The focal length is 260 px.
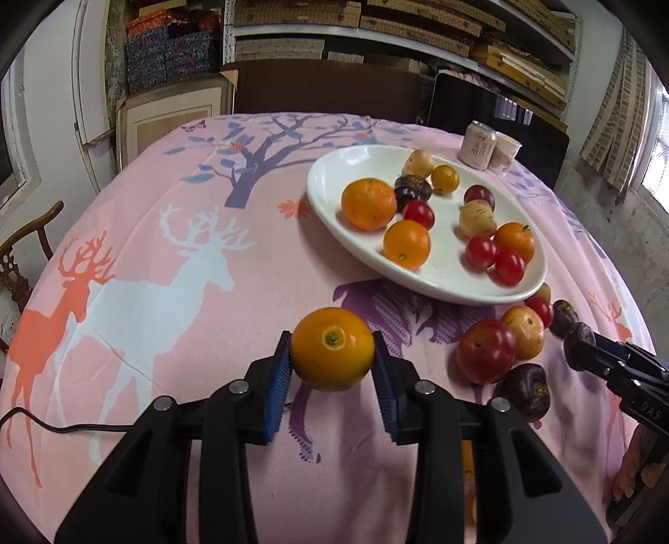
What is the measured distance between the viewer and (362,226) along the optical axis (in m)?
0.208

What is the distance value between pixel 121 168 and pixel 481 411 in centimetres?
151.8

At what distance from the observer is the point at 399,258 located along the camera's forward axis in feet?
0.572

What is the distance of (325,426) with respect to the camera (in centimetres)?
12.1

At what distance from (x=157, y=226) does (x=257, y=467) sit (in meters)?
0.217

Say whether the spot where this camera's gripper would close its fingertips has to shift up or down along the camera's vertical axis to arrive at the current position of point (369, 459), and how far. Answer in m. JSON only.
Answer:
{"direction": "down", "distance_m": 0.063}

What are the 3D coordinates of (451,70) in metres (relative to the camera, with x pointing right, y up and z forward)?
(0.603, 1.021, 0.868)

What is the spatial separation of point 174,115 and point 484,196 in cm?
123.4

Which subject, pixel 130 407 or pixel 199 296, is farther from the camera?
pixel 199 296

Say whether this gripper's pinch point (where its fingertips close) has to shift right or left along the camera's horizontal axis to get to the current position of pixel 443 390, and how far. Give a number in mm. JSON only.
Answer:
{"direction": "right", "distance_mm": 37}

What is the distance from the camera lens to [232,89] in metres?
0.827

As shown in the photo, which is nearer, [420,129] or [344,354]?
[344,354]

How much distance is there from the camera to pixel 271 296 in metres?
0.175

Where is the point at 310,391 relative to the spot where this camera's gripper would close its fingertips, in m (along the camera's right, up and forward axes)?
(-0.011, -0.030, 0.004)

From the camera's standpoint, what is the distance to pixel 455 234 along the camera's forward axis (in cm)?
23.6

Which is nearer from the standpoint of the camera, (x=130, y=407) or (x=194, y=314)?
(x=130, y=407)

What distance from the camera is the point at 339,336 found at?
0.097 meters

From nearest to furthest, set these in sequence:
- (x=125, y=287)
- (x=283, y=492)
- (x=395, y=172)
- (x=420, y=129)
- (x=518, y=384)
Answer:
(x=283, y=492)
(x=518, y=384)
(x=125, y=287)
(x=395, y=172)
(x=420, y=129)

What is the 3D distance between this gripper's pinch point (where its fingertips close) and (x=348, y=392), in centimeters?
3.4

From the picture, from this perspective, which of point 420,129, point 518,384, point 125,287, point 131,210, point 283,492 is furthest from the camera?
point 420,129

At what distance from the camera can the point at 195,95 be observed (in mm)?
805

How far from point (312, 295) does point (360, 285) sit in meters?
0.037

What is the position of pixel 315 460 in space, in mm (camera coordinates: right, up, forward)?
(-8, -95, 107)

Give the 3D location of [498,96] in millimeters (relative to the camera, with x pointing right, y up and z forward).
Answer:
(789, 839, 788)

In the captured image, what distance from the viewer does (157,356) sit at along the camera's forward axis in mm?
128

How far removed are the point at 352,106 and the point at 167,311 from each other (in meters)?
1.144

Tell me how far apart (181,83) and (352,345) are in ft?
4.252
